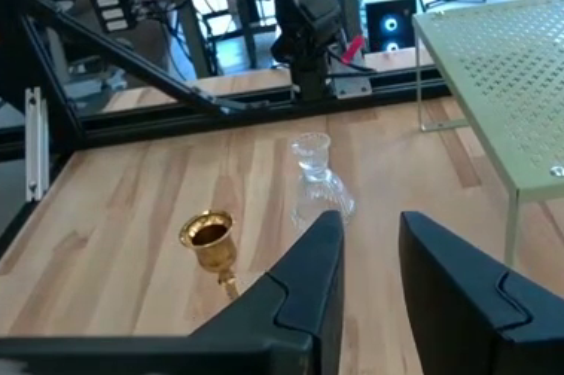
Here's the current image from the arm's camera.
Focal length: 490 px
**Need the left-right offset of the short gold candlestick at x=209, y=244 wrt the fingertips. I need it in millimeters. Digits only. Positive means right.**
-82

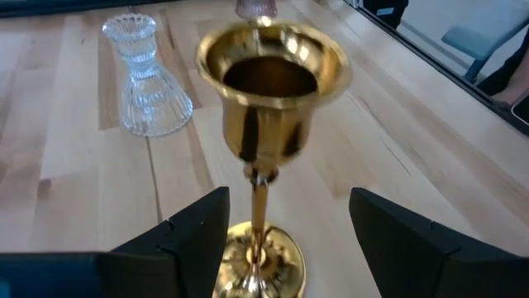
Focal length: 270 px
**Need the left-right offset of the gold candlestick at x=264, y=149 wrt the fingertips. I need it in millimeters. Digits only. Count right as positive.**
-11

